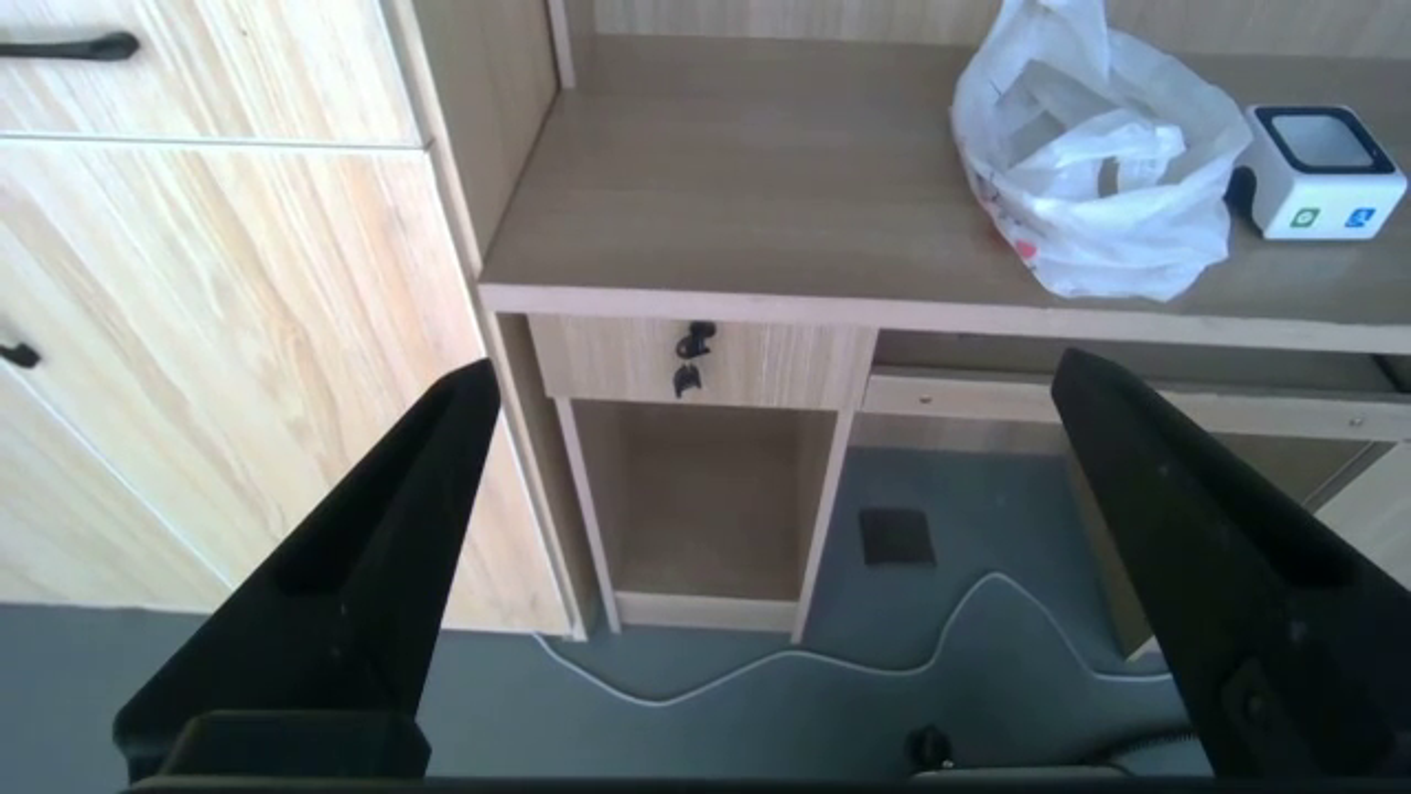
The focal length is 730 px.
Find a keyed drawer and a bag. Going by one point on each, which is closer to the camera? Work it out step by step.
Keyed drawer: pixel (609, 356), depth ≈ 60.5 cm
Bag: pixel (1099, 135), depth ≈ 48.0 cm
Depths: 48.0 < 60.5
Answer: bag
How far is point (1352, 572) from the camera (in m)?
0.08
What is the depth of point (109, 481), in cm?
75.7
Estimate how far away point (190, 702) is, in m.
0.07
